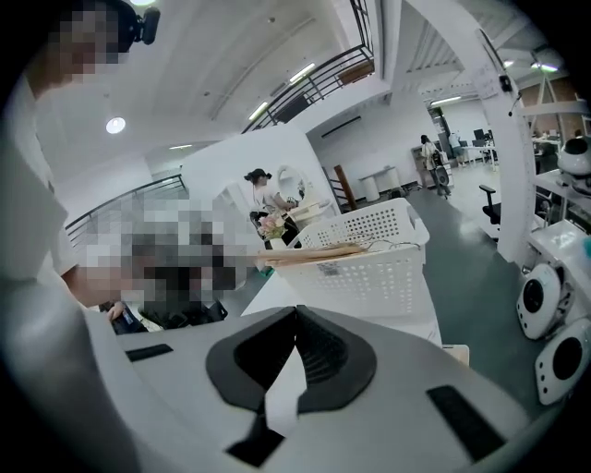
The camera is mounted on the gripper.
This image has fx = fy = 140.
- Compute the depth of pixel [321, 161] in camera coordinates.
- 3.92 meters
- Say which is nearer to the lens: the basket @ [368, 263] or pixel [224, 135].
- the basket @ [368, 263]
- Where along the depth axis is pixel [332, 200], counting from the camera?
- 2.05 meters
